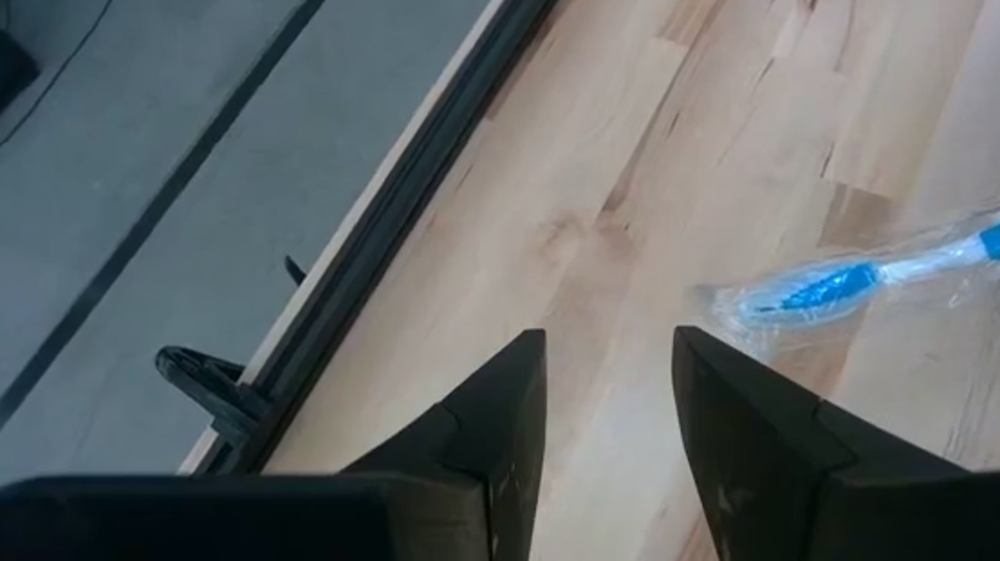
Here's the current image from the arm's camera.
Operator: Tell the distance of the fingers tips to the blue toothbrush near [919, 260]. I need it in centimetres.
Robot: 8.0
